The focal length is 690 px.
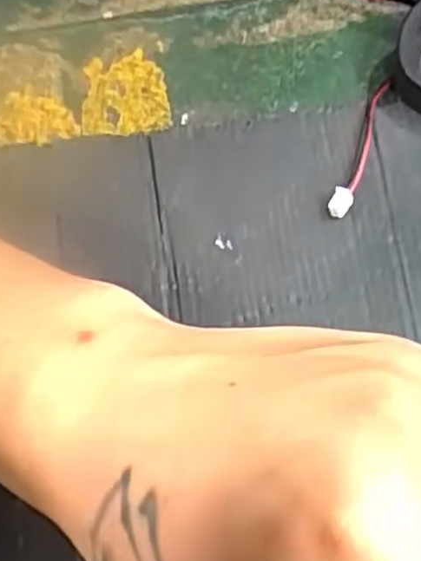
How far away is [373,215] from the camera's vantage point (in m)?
0.25

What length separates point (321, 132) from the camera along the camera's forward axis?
0.879 feet

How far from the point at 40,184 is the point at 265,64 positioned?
99 millimetres

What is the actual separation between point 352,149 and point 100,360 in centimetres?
14.6

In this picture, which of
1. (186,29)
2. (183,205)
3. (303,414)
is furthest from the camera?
(186,29)

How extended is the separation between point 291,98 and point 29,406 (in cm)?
17.3

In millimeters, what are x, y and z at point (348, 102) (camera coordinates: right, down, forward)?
(54, -67, 274)

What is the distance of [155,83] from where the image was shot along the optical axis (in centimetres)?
29.1

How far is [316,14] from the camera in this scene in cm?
29.5

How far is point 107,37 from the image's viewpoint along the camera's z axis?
0.30 metres

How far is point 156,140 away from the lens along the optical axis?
27.9cm

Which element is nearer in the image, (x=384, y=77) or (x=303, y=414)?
(x=303, y=414)

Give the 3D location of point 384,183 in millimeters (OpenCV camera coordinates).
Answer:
(65, -35, 260)

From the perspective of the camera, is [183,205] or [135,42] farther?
[135,42]

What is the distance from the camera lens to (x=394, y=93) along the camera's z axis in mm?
273

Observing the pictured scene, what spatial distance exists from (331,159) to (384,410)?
0.16 meters

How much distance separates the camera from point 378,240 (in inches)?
9.88

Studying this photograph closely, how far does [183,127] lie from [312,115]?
49 mm

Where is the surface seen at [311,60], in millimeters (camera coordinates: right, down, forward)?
(41, -85, 286)

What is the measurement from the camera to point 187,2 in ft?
1.01

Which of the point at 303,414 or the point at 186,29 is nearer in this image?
the point at 303,414

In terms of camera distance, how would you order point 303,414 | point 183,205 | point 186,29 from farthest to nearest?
point 186,29
point 183,205
point 303,414

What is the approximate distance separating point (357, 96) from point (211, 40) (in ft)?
0.21
